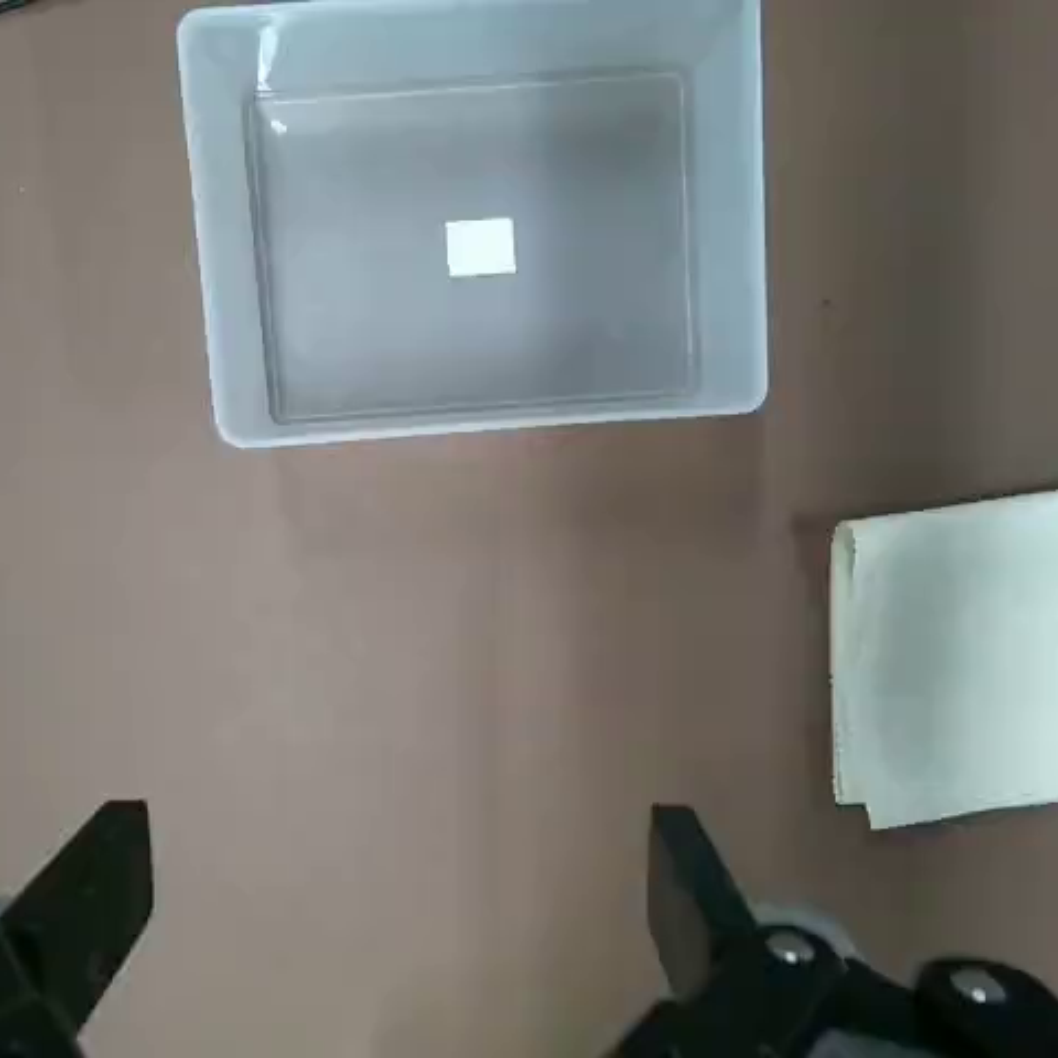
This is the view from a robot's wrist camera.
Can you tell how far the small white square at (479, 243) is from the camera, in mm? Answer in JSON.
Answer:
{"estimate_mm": 582}
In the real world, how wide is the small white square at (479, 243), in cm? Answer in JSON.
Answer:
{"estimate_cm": 4.4}
